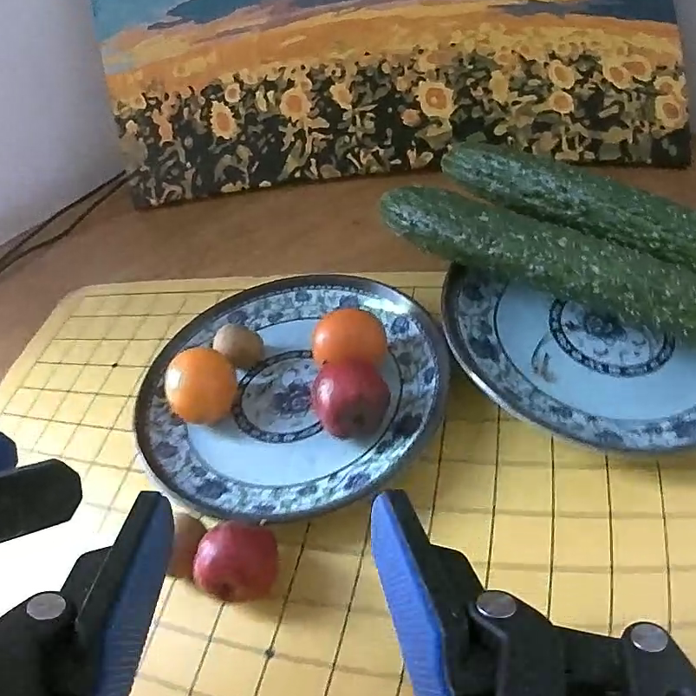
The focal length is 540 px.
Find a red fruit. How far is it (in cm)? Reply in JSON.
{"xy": [236, 561], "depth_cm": 17.0}
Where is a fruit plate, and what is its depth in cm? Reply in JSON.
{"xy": [413, 418], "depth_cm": 21.7}
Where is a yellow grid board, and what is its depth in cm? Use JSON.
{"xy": [665, 565], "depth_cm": 14.7}
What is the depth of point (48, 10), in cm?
40.8
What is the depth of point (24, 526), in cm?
13.1
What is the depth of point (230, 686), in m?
0.164
